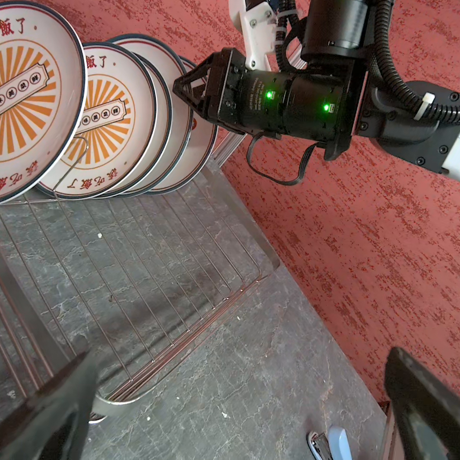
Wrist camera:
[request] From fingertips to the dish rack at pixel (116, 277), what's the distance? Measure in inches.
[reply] Roughly 11.6 inches
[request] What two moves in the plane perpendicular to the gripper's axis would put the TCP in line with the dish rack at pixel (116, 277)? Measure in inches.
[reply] 5.7 inches to the left, then 5.7 inches down
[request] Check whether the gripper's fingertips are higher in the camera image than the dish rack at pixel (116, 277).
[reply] No
